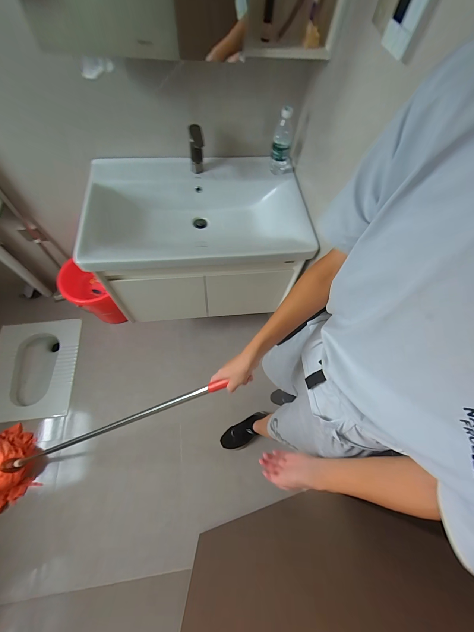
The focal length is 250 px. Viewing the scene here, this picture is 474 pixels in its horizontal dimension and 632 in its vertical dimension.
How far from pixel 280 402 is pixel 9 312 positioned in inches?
66.09

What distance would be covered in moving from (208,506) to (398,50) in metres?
1.634

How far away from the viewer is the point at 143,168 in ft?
3.142

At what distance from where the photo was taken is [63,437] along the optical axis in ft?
4.332

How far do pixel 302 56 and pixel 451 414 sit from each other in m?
0.918

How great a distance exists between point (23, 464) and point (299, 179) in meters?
1.671

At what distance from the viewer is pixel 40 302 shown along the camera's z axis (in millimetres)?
1567

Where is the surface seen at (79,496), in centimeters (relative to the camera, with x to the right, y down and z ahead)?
(-77.4, 89.2, 124.8)

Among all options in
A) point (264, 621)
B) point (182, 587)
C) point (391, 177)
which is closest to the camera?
point (391, 177)

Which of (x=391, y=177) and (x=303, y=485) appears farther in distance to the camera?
(x=303, y=485)

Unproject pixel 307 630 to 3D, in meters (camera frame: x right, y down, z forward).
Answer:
(0.142, 0.627, 0.505)

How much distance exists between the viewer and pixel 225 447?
1.300 metres

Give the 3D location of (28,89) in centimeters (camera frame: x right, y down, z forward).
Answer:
(-68.6, -74.6, 83.3)

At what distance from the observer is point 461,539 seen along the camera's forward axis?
11.32 inches

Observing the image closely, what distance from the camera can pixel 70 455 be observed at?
1406 mm

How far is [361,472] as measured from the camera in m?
0.461

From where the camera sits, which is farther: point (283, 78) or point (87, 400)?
point (87, 400)

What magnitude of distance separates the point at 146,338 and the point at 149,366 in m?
0.159

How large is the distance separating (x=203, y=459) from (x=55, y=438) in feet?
2.537

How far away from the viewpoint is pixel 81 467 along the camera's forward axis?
140.1 centimetres

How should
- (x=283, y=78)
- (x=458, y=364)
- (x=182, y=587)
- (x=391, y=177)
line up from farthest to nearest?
(x=182, y=587), (x=283, y=78), (x=391, y=177), (x=458, y=364)

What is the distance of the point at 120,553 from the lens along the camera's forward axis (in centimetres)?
111.5

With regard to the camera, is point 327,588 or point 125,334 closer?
point 327,588
